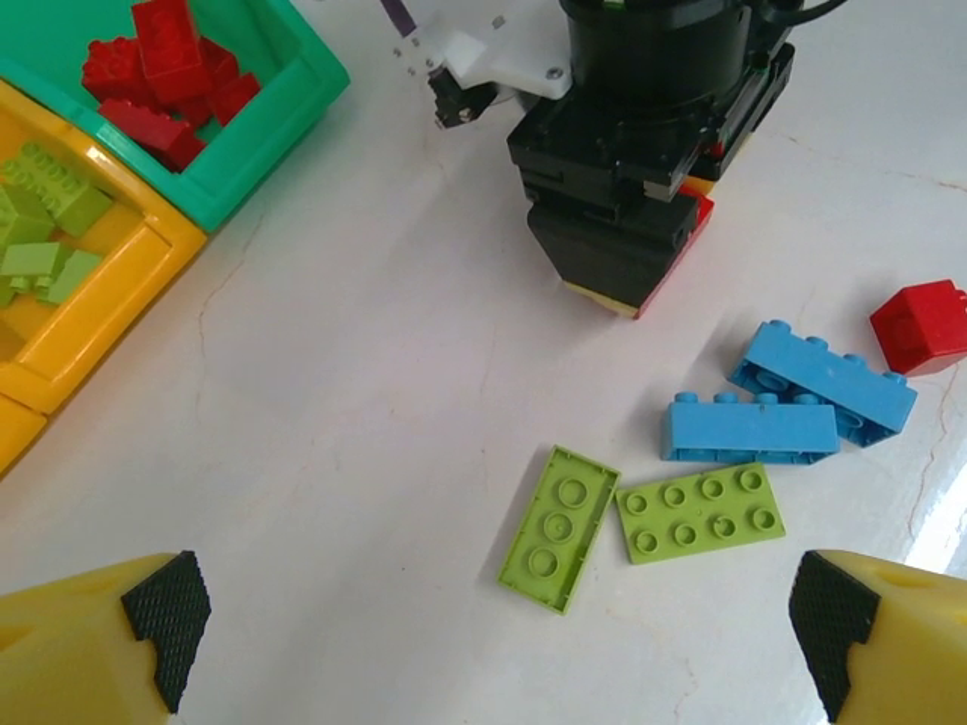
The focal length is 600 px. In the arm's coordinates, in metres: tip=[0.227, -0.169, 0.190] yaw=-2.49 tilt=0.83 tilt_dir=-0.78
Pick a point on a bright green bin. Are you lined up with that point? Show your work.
Bright green bin: pixel (46, 33)
Where the gripper would land if it went straight down: (556, 589)
Gap right in the image ≈ -0.280 m
Gap up in the image ≈ 0.308 m
Image right, in the arm's axes = (cos(yaw), sin(yaw)) = (cos(-2.49), sin(-2.49)) = (-0.795, -0.606)
Image up, in the arm's axes = (-sin(yaw), cos(yaw)) = (0.606, -0.795)
Move = gap right × image right + gap up × image up = -0.280 × (-0.795, -0.606) + 0.308 × (0.606, -0.795) = (0.409, -0.075) m
Goal = tip + move = (0.227, -0.169) + (0.409, -0.075) = (0.636, -0.244) m
Distance to move = √(0.409² + (-0.075)²) = 0.416 m
Lined up (within 0.02 m)? 0.416 ≥ 0.02, so no
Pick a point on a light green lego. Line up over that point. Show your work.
Light green lego: pixel (576, 487)
Where the gripper would land if it went straight down: (556, 589)
Gap right in the image ≈ 0.011 m
Gap up in the image ≈ 0.042 m
Image right, in the arm's axes = (cos(yaw), sin(yaw)) = (cos(-2.49), sin(-2.49)) = (-0.795, -0.606)
Image up, in the arm's axes = (-sin(yaw), cos(yaw)) = (0.606, -0.795)
Move = gap right × image right + gap up × image up = 0.011 × (-0.795, -0.606) + 0.042 × (0.606, -0.795) = (0.017, -0.040) m
Goal = tip + move = (0.227, -0.169) + (0.017, -0.040) = (0.244, -0.209) m
Distance to move = √(0.017² + (-0.040)²) = 0.043 m
Lined up to begin with (within 0.02 m)? 0.043 ≥ 0.02, so no
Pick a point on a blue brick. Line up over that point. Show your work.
Blue brick: pixel (787, 366)
Where the gripper would land if it went straight down: (556, 589)
Gap right in the image ≈ 0.099 m
Gap up in the image ≈ 0.084 m
Image right, in the arm's axes = (cos(yaw), sin(yaw)) = (cos(-2.49), sin(-2.49)) = (-0.795, -0.606)
Image up, in the arm's axes = (-sin(yaw), cos(yaw)) = (0.606, -0.795)
Move = gap right × image right + gap up × image up = 0.099 × (-0.795, -0.606) + 0.084 × (0.606, -0.795) = (-0.028, -0.127) m
Goal = tip + move = (0.227, -0.169) + (-0.028, -0.127) = (0.199, -0.296) m
Distance to move = √((-0.028)² + (-0.127)²) = 0.130 m
Lined up to begin with (within 0.02 m)? 0.130 ≥ 0.02, so no
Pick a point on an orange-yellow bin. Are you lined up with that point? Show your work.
Orange-yellow bin: pixel (52, 346)
Where the gripper would land if it went straight down: (556, 589)
Gap right in the image ≈ -0.238 m
Gap up in the image ≈ 0.113 m
Image right, in the arm's axes = (cos(yaw), sin(yaw)) = (cos(-2.49), sin(-2.49)) = (-0.795, -0.606)
Image up, in the arm's axes = (-sin(yaw), cos(yaw)) = (0.606, -0.795)
Move = gap right × image right + gap up × image up = -0.238 × (-0.795, -0.606) + 0.113 × (0.606, -0.795) = (0.258, 0.054) m
Goal = tip + move = (0.227, -0.169) + (0.258, 0.054) = (0.485, -0.115) m
Distance to move = √(0.258² + 0.054²) = 0.264 m
Lined up (within 0.02 m)? 0.264 ≥ 0.02, so no
